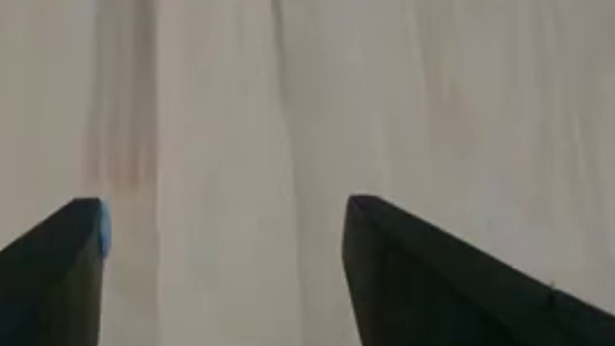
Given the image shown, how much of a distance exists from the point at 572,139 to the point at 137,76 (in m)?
0.15

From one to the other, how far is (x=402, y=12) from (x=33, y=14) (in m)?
0.14

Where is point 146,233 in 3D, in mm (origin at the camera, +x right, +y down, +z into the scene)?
(-56, 21, 255)

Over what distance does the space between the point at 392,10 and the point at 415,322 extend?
0.20m

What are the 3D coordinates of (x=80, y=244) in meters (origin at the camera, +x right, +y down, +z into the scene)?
(-0.027, 0.009, 0.084)

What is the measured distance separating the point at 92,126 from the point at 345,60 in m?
0.10

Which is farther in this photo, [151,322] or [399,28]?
[399,28]

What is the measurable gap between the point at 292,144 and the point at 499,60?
2.96 inches

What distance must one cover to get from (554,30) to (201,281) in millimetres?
146

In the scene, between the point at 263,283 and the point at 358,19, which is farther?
the point at 358,19

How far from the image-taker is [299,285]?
0.819 feet

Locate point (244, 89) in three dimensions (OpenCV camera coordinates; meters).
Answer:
(-0.023, -0.030, 0.266)

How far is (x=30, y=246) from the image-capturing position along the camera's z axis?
0.08 metres

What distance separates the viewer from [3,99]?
0.27 meters

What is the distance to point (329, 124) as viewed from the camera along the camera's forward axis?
0.26 metres

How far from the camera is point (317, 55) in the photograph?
268 mm

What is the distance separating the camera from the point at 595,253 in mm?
250

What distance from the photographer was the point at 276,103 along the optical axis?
0.26m

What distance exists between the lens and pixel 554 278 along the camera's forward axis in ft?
0.81

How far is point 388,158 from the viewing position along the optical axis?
0.26 metres

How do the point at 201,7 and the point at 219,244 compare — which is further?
the point at 201,7
